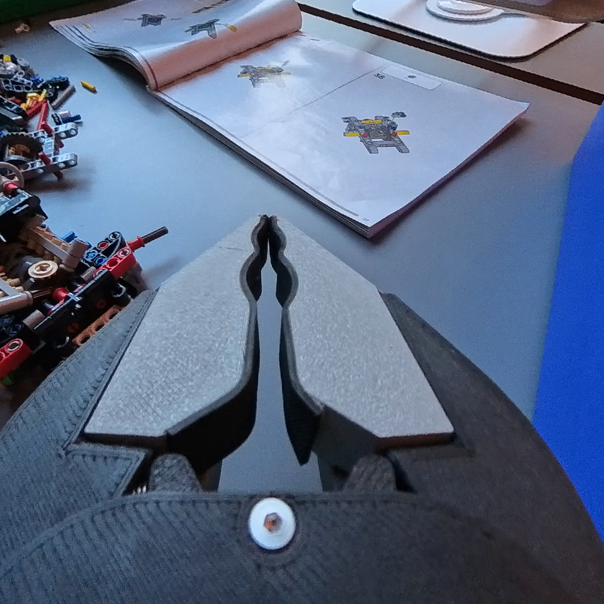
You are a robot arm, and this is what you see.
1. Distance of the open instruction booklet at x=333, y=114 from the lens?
30.7 centimetres
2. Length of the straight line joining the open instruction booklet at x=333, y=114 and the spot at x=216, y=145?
10.0 centimetres
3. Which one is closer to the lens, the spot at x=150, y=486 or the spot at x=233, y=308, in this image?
The spot at x=150, y=486
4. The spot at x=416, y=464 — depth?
6.6 centimetres
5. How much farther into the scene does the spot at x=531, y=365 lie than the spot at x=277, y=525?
13.9 centimetres
